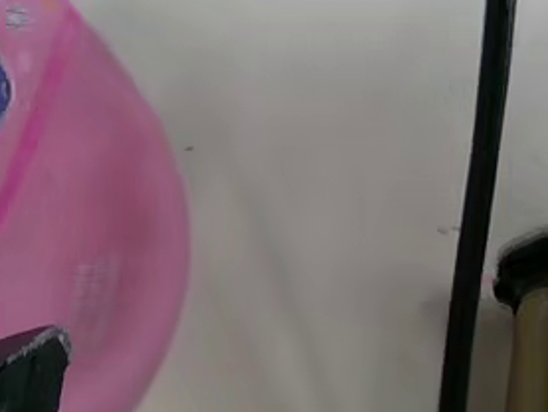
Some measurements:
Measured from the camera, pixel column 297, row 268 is 272 mm away.
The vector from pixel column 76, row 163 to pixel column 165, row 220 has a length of 30 mm.
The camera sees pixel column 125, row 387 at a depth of 166 mm.
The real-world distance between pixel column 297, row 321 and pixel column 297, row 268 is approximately 24 mm.
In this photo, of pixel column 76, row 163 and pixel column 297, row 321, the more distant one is pixel column 297, row 321.
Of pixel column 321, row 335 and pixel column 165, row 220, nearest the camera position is pixel column 165, row 220.
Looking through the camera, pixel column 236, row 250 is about 277 mm away.
